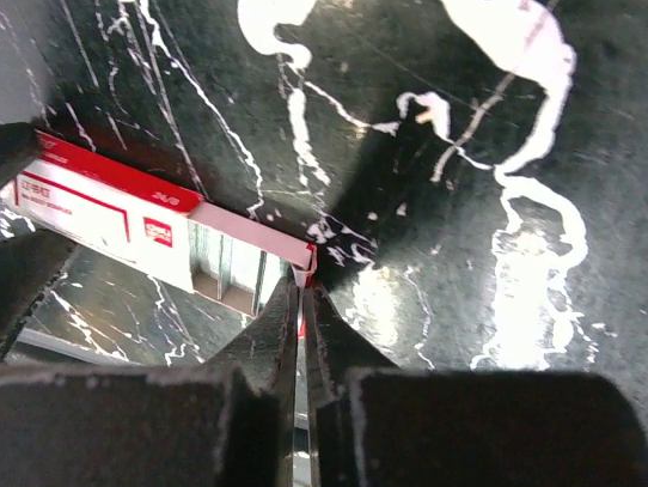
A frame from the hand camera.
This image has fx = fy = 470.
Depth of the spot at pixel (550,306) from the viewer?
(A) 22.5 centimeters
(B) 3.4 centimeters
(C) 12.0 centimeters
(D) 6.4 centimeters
C
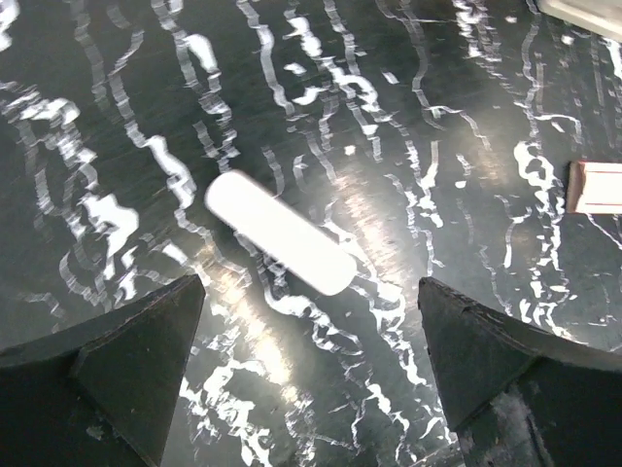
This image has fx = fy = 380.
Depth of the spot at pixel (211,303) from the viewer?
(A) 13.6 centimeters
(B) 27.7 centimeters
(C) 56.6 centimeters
B
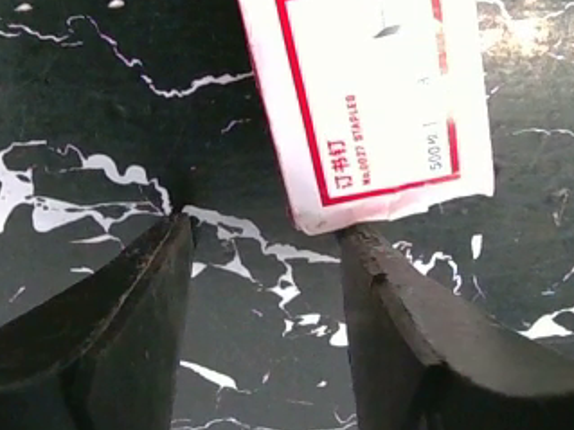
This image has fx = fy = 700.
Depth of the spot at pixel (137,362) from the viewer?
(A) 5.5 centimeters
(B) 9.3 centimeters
B
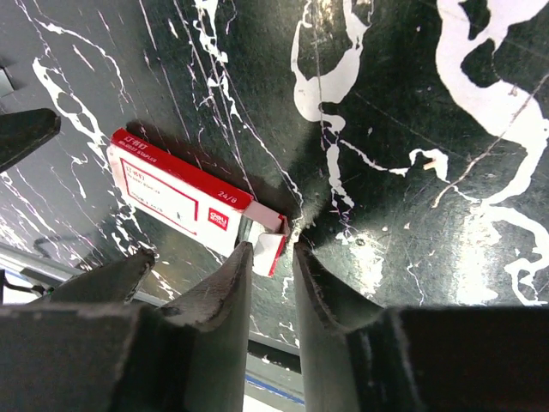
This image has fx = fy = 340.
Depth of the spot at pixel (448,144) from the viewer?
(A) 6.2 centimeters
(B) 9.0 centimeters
B
